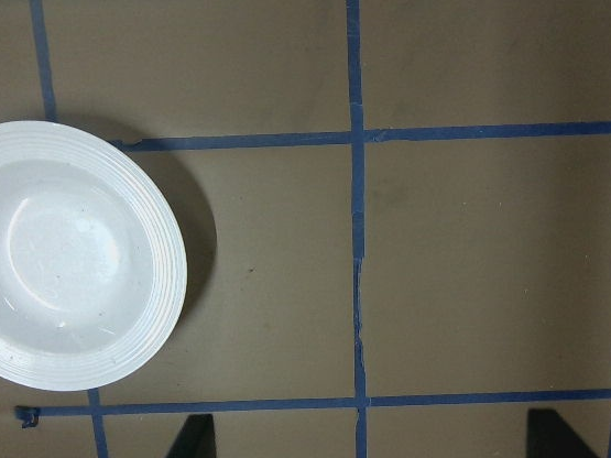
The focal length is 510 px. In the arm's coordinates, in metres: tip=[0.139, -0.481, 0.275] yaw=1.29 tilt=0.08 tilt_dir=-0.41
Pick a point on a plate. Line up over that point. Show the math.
Plate: pixel (80, 268)
Spot straight below the gripper: (347, 249)
Gap right in the picture ≈ -0.227 m
Gap up in the picture ≈ -0.013 m
Picture right, in the arm's axes = (cos(yaw), sin(yaw)) = (cos(1.29), sin(1.29)) = (0.277, 0.961)
Picture up, in the arm's axes = (-sin(yaw), cos(yaw)) = (-0.961, 0.277)
Move = gap right × picture right + gap up × picture up = -0.227 × (0.277, 0.961) + (-0.013) × (-0.961, 0.277) = (-0.050, -0.222) m
New position = tip + move = (0.139, -0.481) + (-0.050, -0.222) = (0.089, -0.703) m
Distance to move = √((-0.050)² + (-0.222)²) = 0.228 m
Lined up already (within 0.02 m)? 0.228 ≥ 0.02, so no
